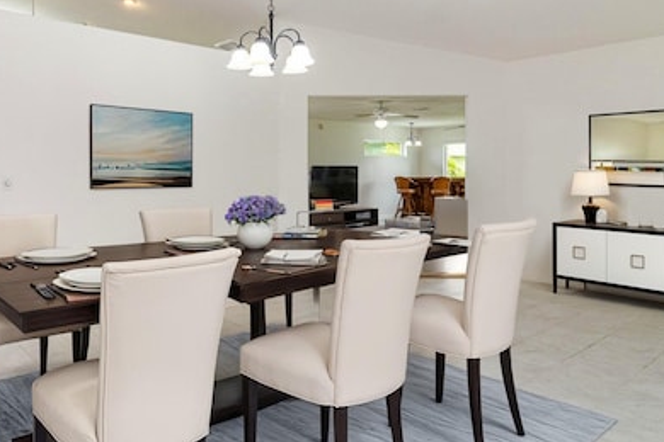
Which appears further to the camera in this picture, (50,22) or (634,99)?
(634,99)

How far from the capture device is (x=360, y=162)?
12.7 metres

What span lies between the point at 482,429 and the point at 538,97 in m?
4.21

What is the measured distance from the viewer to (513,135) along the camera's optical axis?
19.6 feet

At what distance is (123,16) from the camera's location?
18.9 feet

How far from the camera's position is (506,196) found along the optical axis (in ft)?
19.6

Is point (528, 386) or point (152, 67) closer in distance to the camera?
point (528, 386)

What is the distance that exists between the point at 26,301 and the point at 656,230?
499 cm

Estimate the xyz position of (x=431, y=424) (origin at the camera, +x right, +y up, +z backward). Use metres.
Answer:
(0.43, -0.92, -2.64)

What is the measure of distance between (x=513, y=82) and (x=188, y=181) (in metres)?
3.55

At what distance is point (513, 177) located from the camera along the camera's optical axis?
5.99 m

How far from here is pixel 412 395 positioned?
9.71 feet

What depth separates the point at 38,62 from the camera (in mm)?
3814

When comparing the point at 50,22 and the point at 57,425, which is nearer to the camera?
the point at 57,425

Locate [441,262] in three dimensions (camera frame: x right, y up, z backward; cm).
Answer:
(131, -49, -699)

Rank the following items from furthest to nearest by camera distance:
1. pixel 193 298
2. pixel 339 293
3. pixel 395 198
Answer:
1. pixel 395 198
2. pixel 339 293
3. pixel 193 298

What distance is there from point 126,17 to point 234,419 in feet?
16.4

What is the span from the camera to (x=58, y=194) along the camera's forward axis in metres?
4.04

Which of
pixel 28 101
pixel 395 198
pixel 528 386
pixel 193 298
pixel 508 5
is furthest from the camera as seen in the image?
pixel 395 198

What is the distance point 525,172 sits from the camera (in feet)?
19.6

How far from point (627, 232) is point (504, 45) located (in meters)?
1.99

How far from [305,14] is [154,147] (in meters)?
2.03

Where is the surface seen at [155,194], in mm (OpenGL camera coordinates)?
(-1605, 239, -4715)
